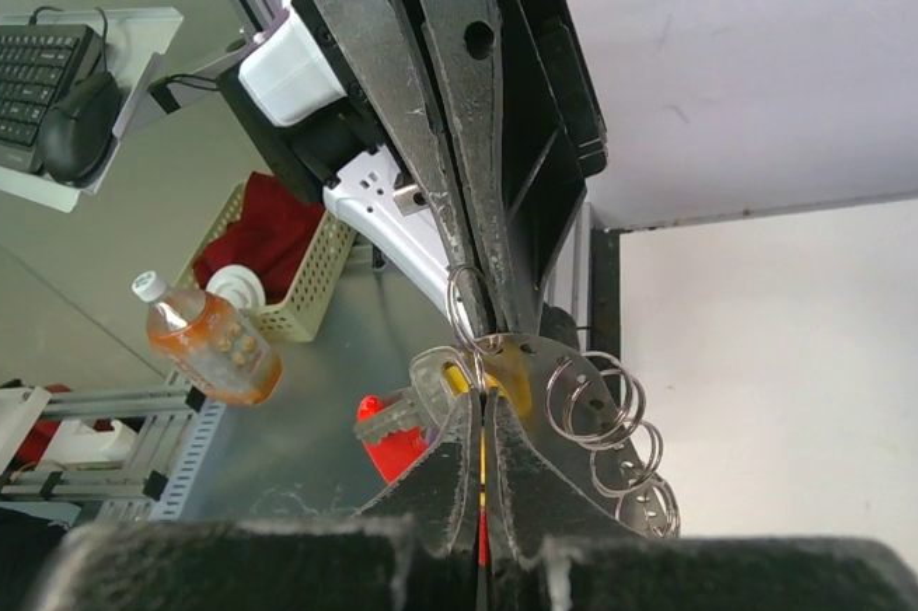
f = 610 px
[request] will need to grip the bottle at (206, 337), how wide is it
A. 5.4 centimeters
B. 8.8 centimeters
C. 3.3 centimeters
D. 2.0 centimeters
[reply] B
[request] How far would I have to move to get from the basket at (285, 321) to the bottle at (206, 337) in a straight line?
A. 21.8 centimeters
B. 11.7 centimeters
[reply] B
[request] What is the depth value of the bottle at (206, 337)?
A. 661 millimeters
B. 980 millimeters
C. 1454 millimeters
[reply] A
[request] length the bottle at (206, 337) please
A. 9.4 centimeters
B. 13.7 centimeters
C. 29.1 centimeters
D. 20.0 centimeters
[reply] D
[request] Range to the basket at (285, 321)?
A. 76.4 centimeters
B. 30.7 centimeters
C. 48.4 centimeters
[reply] A
